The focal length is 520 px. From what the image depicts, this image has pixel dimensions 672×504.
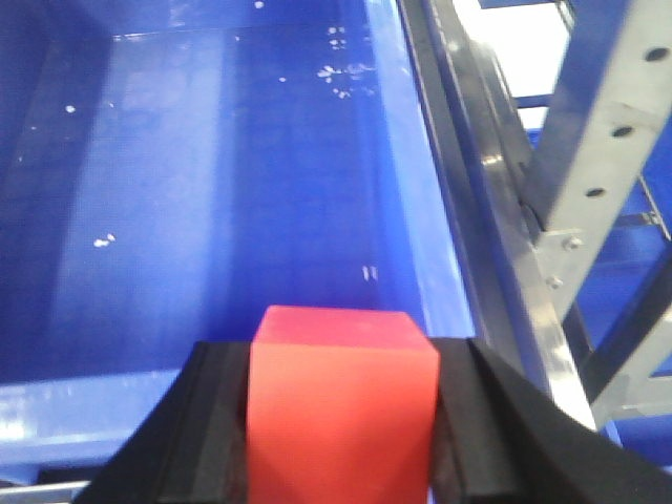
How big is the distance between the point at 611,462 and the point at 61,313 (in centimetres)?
40.2

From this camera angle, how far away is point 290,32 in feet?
1.874

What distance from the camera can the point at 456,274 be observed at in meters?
0.208

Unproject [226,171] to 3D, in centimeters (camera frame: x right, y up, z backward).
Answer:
(-9.6, 5.5, -46.0)

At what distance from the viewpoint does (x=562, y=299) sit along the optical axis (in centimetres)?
43.0

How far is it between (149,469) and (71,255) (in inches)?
15.42

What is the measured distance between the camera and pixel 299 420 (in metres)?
0.092

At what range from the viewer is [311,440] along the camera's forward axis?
0.093 metres

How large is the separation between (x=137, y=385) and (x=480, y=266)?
30.3 cm

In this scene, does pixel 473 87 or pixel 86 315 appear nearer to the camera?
pixel 86 315

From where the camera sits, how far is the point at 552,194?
1.169 feet

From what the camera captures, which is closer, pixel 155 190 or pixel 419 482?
pixel 419 482

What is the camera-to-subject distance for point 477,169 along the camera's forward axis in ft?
1.444

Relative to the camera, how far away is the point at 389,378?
9.2 cm

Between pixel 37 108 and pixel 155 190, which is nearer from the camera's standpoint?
pixel 155 190

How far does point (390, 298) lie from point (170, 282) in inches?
6.82

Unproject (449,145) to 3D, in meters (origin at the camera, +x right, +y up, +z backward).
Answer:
(0.107, 0.082, -0.480)

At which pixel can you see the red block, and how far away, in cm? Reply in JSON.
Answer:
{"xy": [341, 399], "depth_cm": 9.2}
